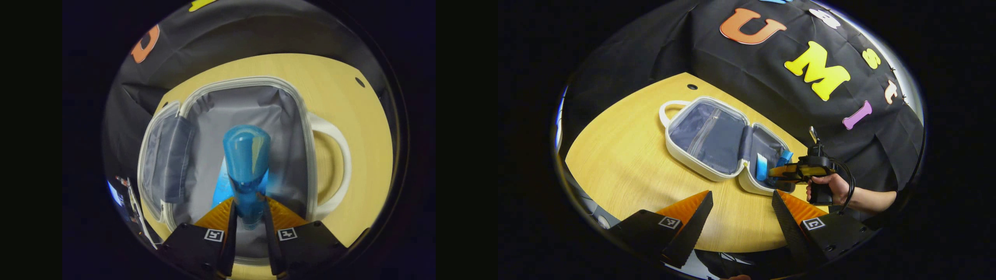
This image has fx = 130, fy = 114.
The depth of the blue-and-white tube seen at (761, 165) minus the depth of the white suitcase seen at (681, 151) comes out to 17.7 centimetres.
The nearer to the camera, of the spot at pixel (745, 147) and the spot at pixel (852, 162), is the spot at pixel (745, 147).
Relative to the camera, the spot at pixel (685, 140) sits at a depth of 25.5 centimetres.
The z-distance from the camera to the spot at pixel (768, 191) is 29.8 centimetres.
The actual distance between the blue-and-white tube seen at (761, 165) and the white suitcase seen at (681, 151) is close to 26.0 centimetres.
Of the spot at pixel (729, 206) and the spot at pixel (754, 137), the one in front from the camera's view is the spot at pixel (729, 206).
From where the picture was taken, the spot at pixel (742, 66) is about 53.8 centimetres away.
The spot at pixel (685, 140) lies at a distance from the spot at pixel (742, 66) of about 53.8 centimetres.
